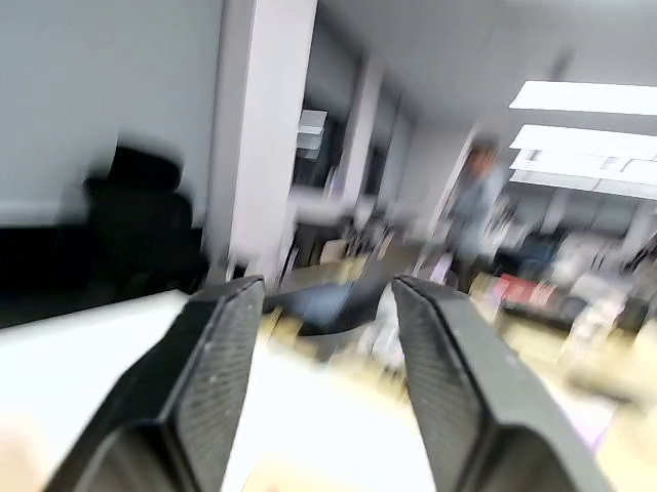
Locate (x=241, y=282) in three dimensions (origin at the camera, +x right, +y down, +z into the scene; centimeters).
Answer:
(-2.5, 0.5, 9.1)

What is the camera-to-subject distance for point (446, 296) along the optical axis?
76 millimetres

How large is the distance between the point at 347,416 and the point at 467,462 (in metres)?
0.45

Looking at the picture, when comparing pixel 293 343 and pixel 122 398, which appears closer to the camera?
pixel 122 398

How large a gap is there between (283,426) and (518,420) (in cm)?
43.1

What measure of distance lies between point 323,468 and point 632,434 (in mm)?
612

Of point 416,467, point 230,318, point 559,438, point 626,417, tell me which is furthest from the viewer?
point 626,417

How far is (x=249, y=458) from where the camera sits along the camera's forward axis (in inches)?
14.38

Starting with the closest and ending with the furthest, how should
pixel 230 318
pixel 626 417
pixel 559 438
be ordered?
pixel 559 438, pixel 230 318, pixel 626 417

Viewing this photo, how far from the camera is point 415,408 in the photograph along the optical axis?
3.25 inches

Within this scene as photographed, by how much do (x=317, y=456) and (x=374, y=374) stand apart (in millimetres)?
234

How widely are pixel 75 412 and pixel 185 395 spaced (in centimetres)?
45.3

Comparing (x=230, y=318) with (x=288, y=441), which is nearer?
(x=230, y=318)

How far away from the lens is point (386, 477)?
376 mm

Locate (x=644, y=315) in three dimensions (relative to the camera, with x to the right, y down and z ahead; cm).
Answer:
(111.3, 18.1, 108.3)

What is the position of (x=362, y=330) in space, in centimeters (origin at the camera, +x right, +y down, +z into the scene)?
(7.8, 15.0, 69.8)

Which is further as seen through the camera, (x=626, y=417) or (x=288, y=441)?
(x=626, y=417)

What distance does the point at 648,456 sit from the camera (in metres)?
0.51

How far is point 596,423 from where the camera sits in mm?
450

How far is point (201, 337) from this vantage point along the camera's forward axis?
6.4 centimetres

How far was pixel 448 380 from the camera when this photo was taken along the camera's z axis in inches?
2.50

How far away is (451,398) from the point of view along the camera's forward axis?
0.205 feet

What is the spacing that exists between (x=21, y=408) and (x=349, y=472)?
39.7cm
